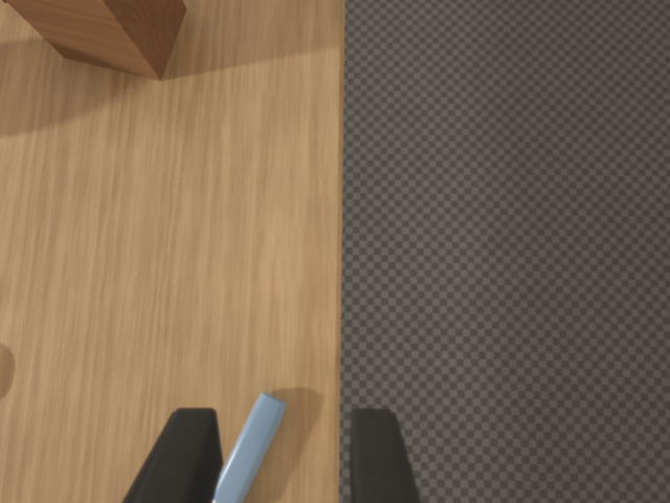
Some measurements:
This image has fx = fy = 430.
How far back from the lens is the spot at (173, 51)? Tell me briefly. 18 cm, roughly.
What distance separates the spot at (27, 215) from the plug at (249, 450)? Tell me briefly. They're about 13 cm apart.
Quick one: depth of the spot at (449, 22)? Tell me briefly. Roughly 88 cm from the viewpoint.
